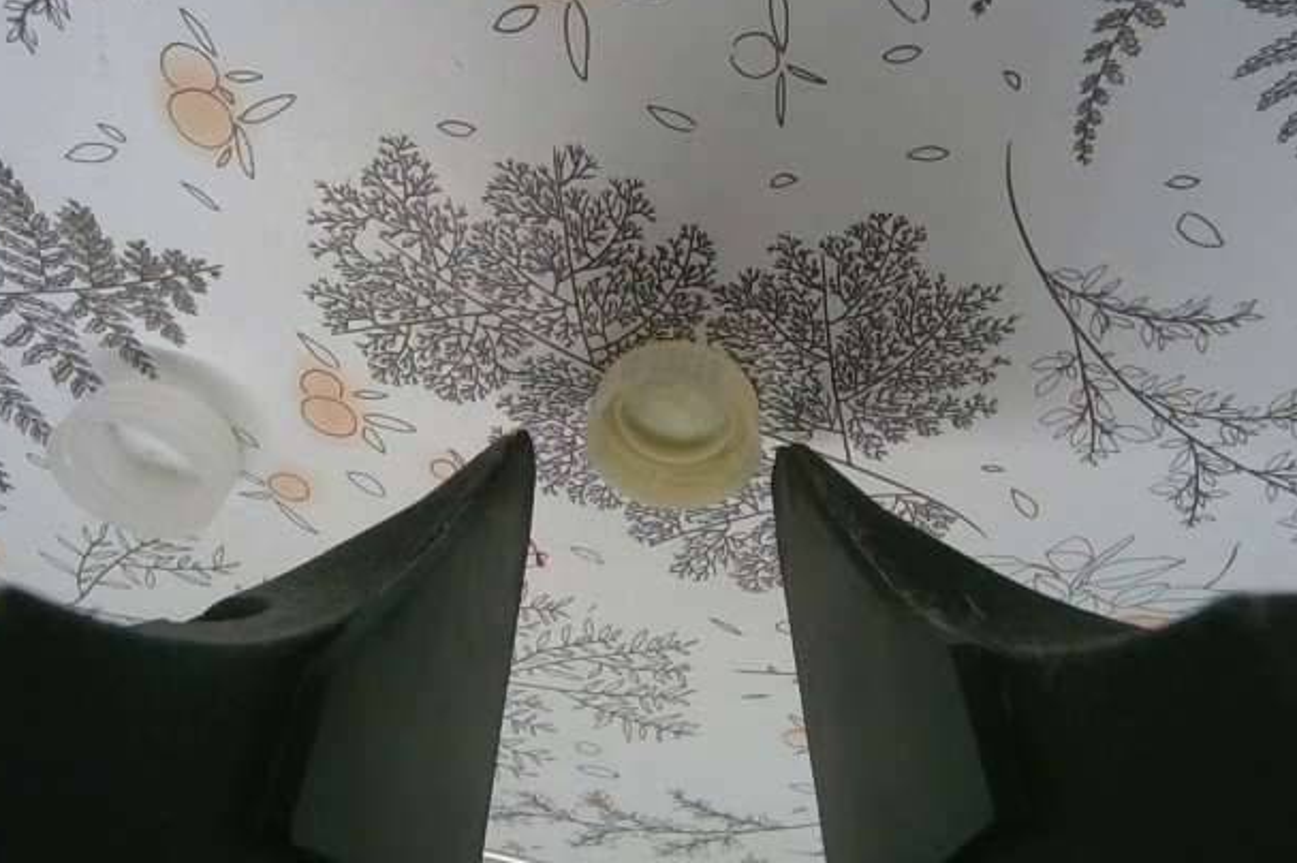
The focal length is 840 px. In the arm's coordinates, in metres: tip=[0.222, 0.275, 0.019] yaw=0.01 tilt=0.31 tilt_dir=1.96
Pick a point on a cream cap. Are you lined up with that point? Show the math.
Cream cap: at (674, 417)
Going straight down, the gripper lands at: (650, 454)
Error right in the picture ≈ 0.004 m
Error up in the picture ≈ 0.008 m
Picture right, in the arm's axes = (cos(yaw), sin(yaw)) = (cos(0.01), sin(0.01)) = (1.000, 0.010)
Picture up, in the arm's axes = (-sin(yaw), cos(yaw)) = (-0.010, 1.000)
Move = error right * picture right + error up * picture up = 0.004 * (1.000, 0.010) + 0.008 * (-0.010, 1.000) = (0.004, 0.008) m
Goal = tip + move = (0.222, 0.275) + (0.004, 0.008) = (0.226, 0.283) m
Length of the move = sqrt(0.004^2 + 0.008^2) = 0.009 m
Lined up (within 0.02 m)? 0.009 < 0.02, so yes
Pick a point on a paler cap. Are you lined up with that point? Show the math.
Paler cap: at (144, 456)
Going straight down, the gripper lands at: (650, 454)
Error right in the picture ≈ -0.100 m
Error up in the picture ≈ -0.010 m
Picture right, in the arm's axes = (cos(yaw), sin(yaw)) = (cos(0.01), sin(0.01)) = (1.000, 0.010)
Picture up, in the arm's axes = (-sin(yaw), cos(yaw)) = (-0.010, 1.000)
Move = error right * picture right + error up * picture up = -0.100 * (1.000, 0.010) + (-0.010) * (-0.010, 1.000) = (-0.100, -0.011) m
Goal = tip + move = (0.222, 0.275) + (-0.100, -0.011) = (0.122, 0.264) m
Length of the move = sqrt((-0.100)^2 + (-0.011)^2) = 0.101 m
Lined up (within 0.02 m)? 0.101 >= 0.02, so no
